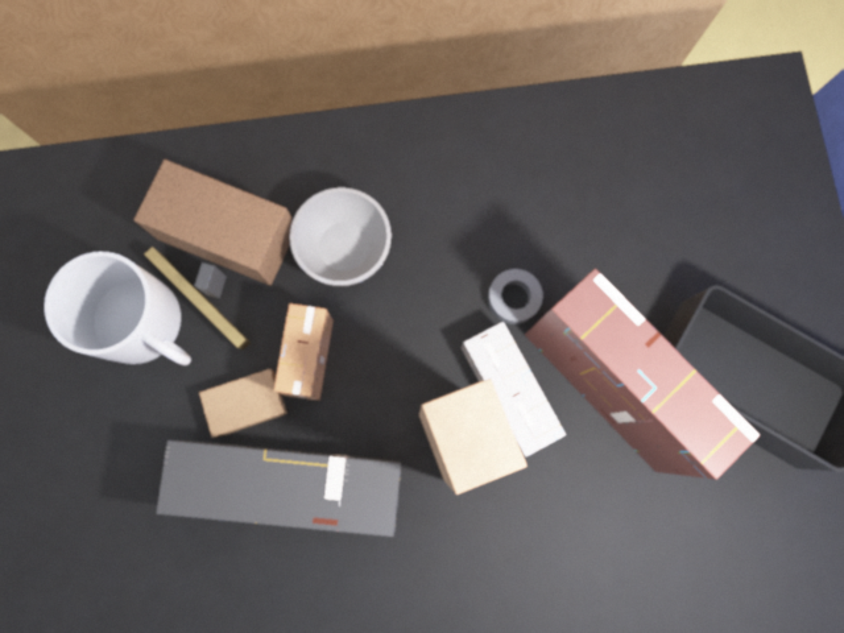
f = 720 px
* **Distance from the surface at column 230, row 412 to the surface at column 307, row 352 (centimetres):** 11.3
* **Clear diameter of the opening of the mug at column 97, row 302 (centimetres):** 9.1
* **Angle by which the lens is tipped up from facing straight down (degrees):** 10
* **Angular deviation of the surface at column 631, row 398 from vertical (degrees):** 1
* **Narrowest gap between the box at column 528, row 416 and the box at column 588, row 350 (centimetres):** 2.1
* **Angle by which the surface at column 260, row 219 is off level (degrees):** 0
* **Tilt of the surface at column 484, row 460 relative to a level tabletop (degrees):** 0
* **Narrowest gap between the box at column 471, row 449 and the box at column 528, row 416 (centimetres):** 1.5
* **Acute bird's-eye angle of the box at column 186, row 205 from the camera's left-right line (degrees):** 22
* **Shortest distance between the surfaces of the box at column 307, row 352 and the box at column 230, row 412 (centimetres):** 0.4
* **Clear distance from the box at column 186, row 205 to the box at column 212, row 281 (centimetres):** 0.9
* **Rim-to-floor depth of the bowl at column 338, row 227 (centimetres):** 4.1
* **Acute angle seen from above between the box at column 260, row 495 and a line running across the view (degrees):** 5
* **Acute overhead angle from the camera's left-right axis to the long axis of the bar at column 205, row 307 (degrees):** 44
